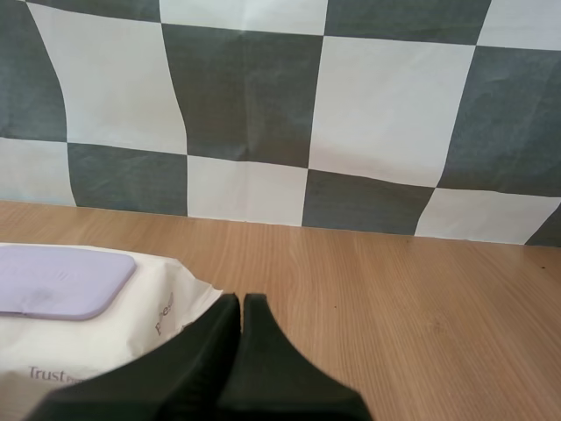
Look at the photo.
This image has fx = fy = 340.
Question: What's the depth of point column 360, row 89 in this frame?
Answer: 36.2cm

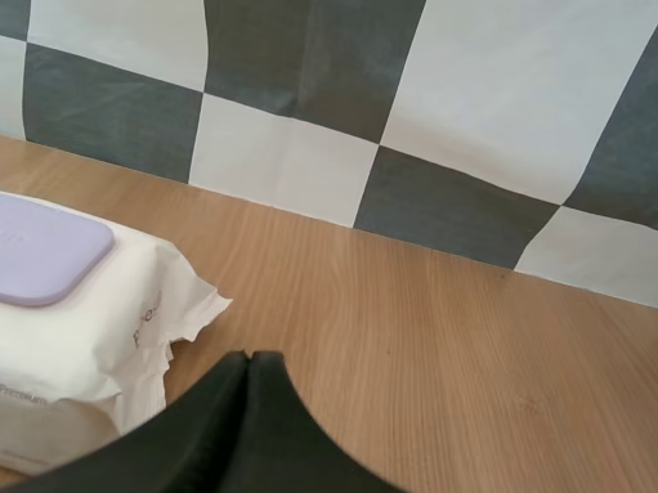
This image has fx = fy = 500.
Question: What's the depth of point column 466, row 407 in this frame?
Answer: 32.0cm

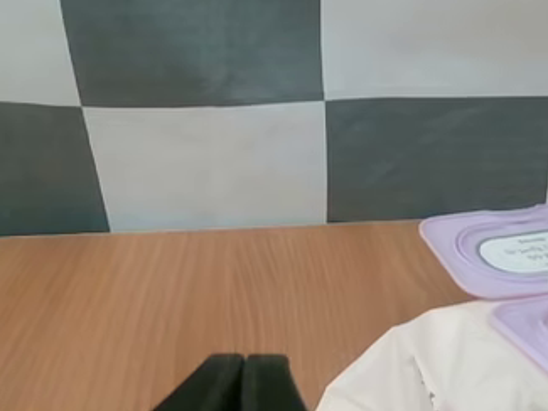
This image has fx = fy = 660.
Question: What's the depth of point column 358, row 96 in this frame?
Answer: 43.5cm

